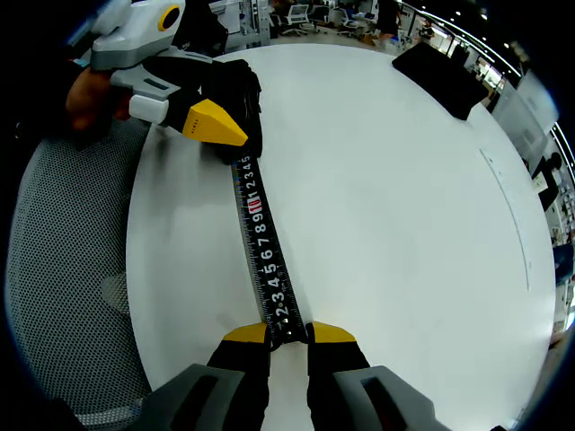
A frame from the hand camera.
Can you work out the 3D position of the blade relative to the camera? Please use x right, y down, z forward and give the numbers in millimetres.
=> (-15, 21, 121)
